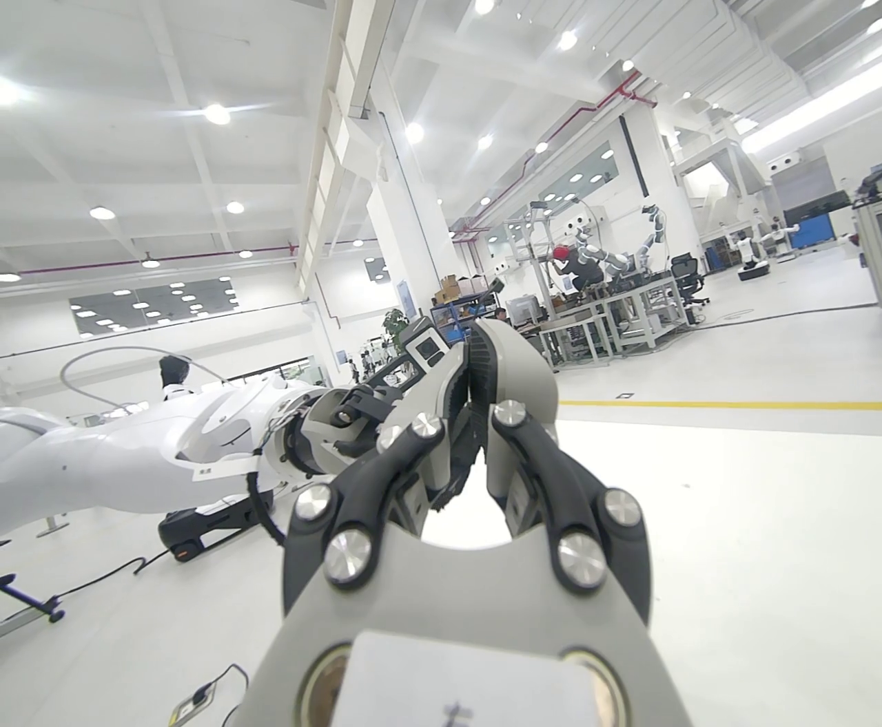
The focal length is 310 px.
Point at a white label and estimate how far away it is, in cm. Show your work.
Location: (400, 680)
Edges: (344, 679), (591, 679)
Span in pixels = 591 - 344 = 247 px
Real span: about 3.6 cm
Depth = focal length * real span / span in pixels = 310 * 3.6 / 247 = 4.5 cm
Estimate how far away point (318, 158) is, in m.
5.699
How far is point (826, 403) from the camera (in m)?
1.661
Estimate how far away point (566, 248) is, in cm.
406.4
